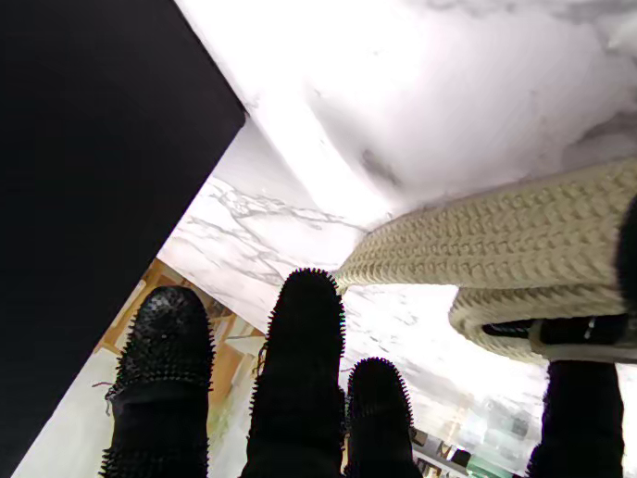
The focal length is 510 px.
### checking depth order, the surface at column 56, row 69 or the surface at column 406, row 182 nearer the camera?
surface at column 56, row 69

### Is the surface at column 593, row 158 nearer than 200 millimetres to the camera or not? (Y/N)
Y

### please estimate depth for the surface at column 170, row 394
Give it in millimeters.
107

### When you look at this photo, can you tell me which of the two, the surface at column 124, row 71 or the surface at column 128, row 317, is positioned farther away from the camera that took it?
surface at column 128, row 317

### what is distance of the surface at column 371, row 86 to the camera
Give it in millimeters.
133

